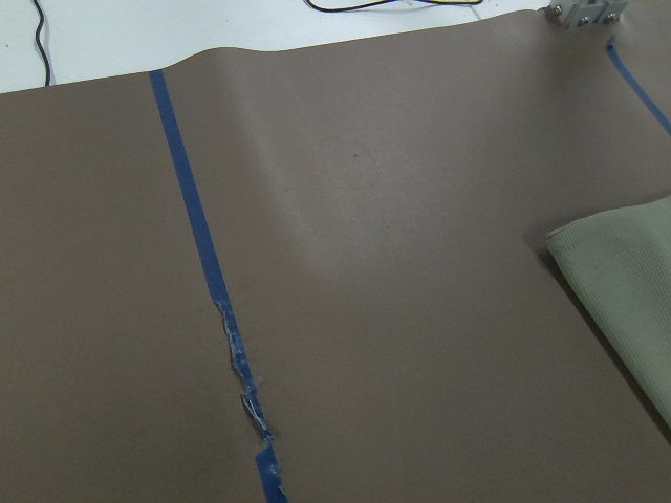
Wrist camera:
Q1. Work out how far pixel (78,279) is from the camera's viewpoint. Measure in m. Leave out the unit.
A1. 0.290

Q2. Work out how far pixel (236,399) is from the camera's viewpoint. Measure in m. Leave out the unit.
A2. 0.269

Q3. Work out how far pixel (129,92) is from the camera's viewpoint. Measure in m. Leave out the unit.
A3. 0.359

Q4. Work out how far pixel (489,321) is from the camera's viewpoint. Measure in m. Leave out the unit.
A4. 0.309

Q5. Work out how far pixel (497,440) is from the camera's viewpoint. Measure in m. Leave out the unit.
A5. 0.276

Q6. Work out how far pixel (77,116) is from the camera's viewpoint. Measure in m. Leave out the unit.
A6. 0.343

